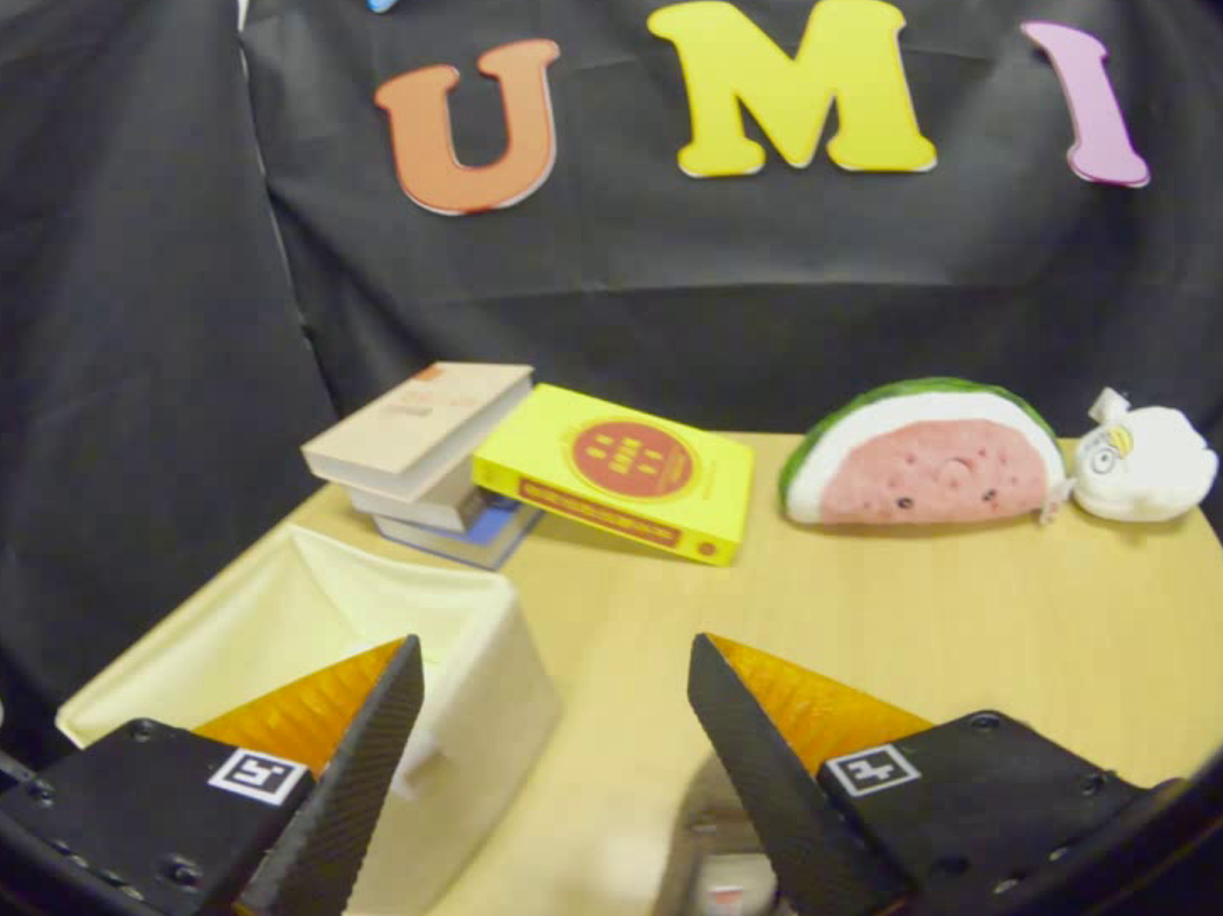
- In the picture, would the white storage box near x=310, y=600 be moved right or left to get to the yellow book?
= right
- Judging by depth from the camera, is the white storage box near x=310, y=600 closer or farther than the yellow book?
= closer
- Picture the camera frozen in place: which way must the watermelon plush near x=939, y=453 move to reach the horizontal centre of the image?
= left
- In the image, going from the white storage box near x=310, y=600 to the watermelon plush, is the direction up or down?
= up
